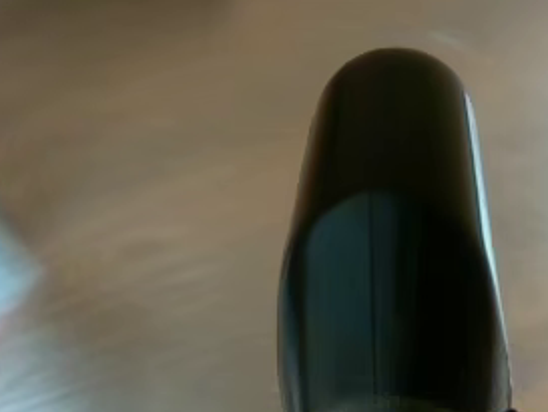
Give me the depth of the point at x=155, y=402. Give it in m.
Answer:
0.316m
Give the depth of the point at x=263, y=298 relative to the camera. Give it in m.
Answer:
0.276m
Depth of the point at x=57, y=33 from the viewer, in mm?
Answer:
232mm
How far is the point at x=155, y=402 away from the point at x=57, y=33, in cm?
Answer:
17.4cm
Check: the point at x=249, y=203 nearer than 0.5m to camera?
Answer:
yes
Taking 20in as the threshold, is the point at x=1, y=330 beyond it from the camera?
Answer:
no
